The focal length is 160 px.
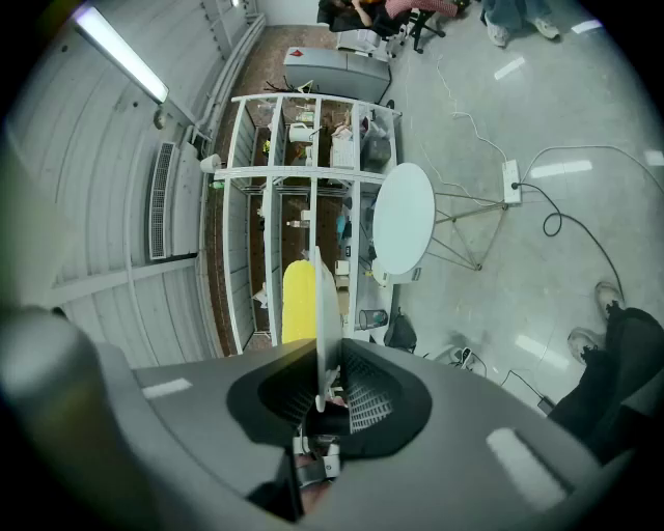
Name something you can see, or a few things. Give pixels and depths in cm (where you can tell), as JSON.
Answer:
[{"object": "table", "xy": [406, 218], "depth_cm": 59.3}, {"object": "corn", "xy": [297, 302]}, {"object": "plate", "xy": [322, 310]}]

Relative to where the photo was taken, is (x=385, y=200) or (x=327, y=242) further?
(x=327, y=242)

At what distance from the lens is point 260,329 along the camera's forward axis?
2.07 meters

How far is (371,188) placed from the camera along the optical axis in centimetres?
195.7

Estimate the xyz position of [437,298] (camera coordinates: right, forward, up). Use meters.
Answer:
(0.844, 1.148, -0.281)

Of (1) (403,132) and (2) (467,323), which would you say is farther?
(1) (403,132)

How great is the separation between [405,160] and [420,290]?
1393 millimetres

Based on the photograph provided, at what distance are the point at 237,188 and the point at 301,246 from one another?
3.419ft

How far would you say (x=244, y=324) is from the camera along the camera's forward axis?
5.614 feet

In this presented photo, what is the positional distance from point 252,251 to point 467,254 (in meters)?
2.24

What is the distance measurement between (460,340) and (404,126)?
217.6cm

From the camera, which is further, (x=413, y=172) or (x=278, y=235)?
(x=278, y=235)

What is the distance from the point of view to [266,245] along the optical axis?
1.36m

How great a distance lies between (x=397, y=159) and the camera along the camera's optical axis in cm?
158.2

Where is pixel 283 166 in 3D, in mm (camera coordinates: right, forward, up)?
(-475, 1290, 911)

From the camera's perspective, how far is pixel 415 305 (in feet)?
4.64

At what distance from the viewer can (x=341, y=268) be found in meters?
1.59

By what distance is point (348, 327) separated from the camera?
165.8 centimetres
